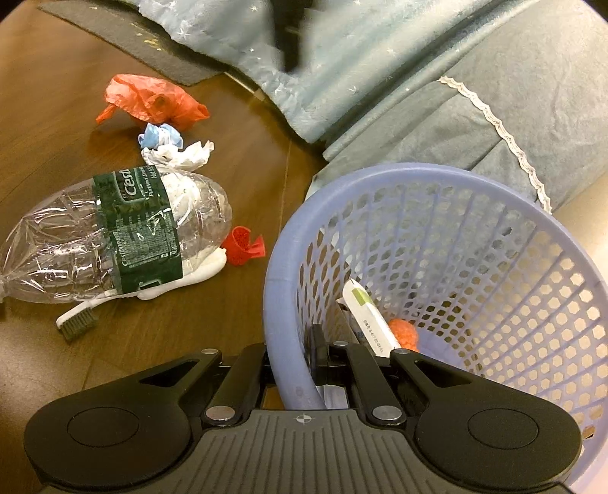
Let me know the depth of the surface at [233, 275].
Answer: 12.2 in.
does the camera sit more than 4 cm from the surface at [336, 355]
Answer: Yep.
